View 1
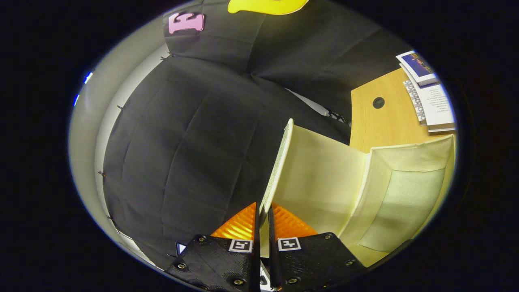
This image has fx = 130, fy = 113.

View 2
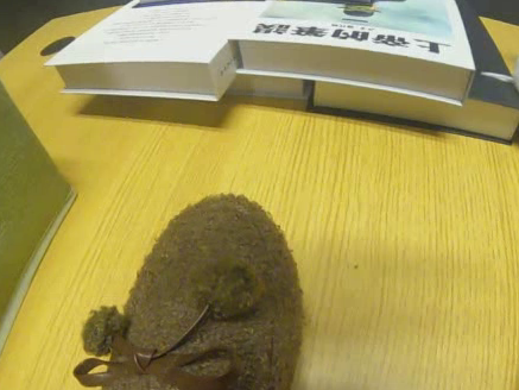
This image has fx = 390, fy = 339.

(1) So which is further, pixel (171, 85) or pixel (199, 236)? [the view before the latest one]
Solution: Pixel (171, 85).
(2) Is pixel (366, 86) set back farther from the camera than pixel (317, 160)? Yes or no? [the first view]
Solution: Yes.
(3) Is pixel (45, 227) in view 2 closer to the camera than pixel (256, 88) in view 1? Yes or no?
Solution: Yes.
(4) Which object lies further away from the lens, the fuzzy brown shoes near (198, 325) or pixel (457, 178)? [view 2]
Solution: Pixel (457, 178).
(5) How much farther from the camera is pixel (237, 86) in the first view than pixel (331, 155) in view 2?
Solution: 42 centimeters.
